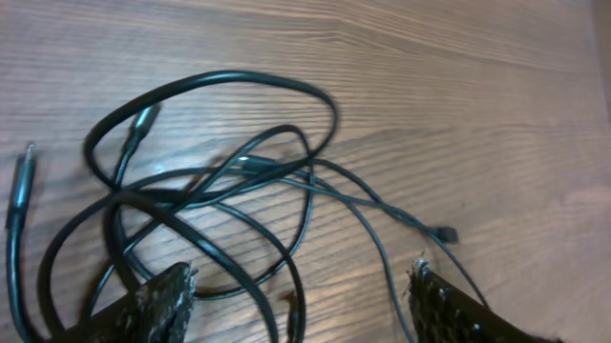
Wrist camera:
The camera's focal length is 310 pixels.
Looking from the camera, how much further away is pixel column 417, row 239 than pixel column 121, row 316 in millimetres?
241 mm

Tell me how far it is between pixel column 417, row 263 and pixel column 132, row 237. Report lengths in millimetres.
246 mm

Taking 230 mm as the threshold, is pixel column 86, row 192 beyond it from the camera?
no

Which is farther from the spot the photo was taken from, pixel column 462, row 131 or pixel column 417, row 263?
pixel column 462, row 131

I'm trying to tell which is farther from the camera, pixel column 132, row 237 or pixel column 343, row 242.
pixel column 343, row 242

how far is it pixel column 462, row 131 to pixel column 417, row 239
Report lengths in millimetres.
144 mm

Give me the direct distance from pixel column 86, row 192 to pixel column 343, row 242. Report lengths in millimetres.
183 mm

